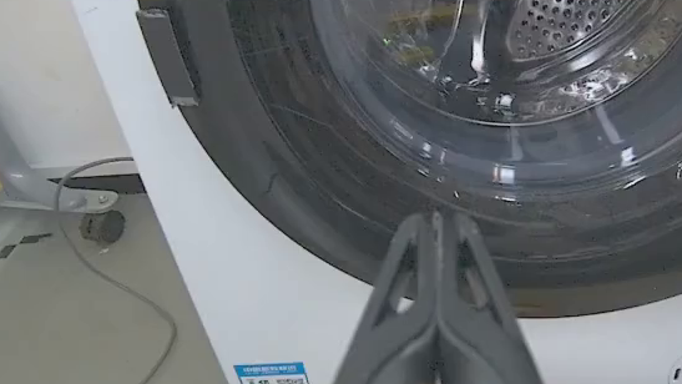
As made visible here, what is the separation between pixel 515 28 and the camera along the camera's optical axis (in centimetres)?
41.8

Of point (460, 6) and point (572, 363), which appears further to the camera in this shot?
point (572, 363)

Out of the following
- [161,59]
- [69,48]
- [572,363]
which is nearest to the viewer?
[161,59]

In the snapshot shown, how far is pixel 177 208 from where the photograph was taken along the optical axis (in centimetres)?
51.0

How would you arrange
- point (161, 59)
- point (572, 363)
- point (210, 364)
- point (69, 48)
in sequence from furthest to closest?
point (69, 48), point (210, 364), point (572, 363), point (161, 59)

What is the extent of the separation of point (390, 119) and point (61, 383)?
2.100 feet

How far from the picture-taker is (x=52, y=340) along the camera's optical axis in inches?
36.39

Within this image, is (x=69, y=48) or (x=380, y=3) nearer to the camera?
(x=380, y=3)

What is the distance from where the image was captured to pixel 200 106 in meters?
0.42

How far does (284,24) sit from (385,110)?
0.10m

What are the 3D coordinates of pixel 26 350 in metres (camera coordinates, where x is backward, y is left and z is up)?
(-0.918, 0.430, -0.221)

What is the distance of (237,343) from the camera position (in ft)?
1.96

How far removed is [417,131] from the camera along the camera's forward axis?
1.515ft

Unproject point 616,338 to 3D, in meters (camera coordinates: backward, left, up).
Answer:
(-0.534, -0.255, -0.138)

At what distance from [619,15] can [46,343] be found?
33.98 inches

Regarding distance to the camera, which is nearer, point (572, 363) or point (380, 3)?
point (380, 3)

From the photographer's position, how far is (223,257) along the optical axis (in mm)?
535

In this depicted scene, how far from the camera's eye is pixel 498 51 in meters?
0.43

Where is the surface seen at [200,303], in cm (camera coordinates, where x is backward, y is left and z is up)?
(-57.2, 12.4, -10.0)

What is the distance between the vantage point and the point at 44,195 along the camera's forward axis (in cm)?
113.4

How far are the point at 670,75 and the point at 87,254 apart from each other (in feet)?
3.12

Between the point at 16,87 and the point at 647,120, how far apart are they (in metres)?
1.01
